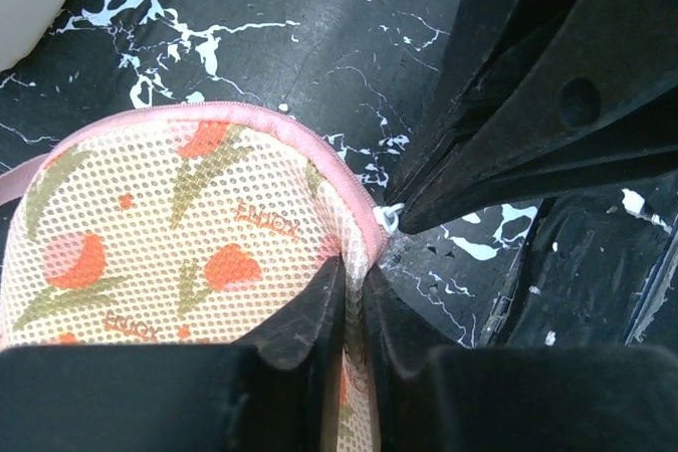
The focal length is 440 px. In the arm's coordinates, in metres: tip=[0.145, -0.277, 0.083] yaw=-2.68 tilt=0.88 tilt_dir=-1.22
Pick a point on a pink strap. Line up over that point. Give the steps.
Pink strap: at (7, 186)
Going straight down, the gripper lands at: (336, 251)
Error right in the picture: about -0.155 m
Error up in the picture: about 0.031 m
Picture right, in the arm's axes = (cos(yaw), sin(yaw)) = (cos(-2.68), sin(-2.68)) = (-0.895, -0.445)
Picture up, in the arm's axes = (-sin(yaw), cos(yaw)) = (0.445, -0.895)
Move = error right * picture right + error up * picture up = -0.155 * (-0.895, -0.445) + 0.031 * (0.445, -0.895) = (0.153, 0.041) m
Target = tip + move = (0.145, -0.277) + (0.153, 0.041) = (0.298, -0.236) m
Distance to move = sqrt(0.153^2 + 0.041^2) = 0.158 m
Already lined up (within 0.02 m)? 0.158 >= 0.02, so no
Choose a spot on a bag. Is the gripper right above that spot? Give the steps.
Bag: at (193, 203)
Going straight down, the gripper lands at: (336, 251)
Error right in the picture: about -0.055 m
Error up in the picture: about 0.023 m
Picture right, in the arm's axes = (cos(yaw), sin(yaw)) = (cos(-2.68), sin(-2.68)) = (-0.895, -0.445)
Picture up, in the arm's axes = (-sin(yaw), cos(yaw)) = (0.445, -0.895)
Move = error right * picture right + error up * picture up = -0.055 * (-0.895, -0.445) + 0.023 * (0.445, -0.895) = (0.059, 0.004) m
Target = tip + move = (0.145, -0.277) + (0.059, 0.004) = (0.204, -0.273) m
Distance to move = sqrt(0.059^2 + 0.004^2) = 0.059 m
Lined up (within 0.02 m)? 0.059 >= 0.02, so no
